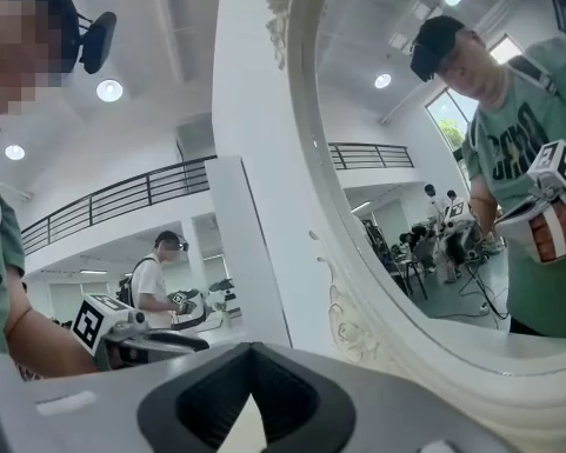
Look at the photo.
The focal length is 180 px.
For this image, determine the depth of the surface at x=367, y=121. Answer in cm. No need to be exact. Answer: 482
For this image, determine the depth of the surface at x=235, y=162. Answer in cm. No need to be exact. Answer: 111
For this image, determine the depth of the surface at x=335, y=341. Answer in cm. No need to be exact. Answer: 38
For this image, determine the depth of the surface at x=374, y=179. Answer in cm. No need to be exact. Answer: 431
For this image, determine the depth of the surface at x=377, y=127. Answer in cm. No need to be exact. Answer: 487
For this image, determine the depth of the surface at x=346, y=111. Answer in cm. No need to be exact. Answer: 470
